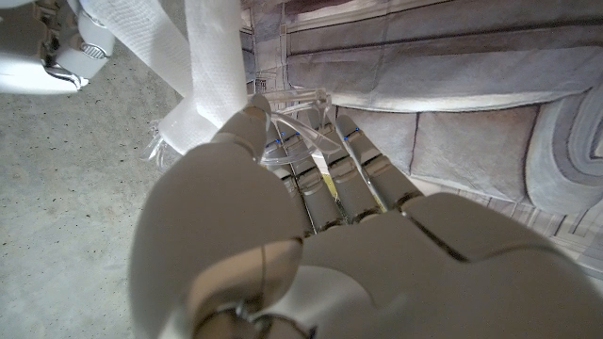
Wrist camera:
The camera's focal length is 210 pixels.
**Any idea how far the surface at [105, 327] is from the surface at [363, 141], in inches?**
My estimate is 46.7 inches.

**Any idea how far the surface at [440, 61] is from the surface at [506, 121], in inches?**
My estimate is 5.6 inches.

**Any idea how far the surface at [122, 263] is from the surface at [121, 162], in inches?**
My estimate is 14.5 inches.

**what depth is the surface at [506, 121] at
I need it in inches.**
Depth: 13.8 inches.

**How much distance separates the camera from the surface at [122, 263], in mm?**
801 millimetres, roughly.

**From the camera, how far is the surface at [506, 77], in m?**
About 0.325 metres.

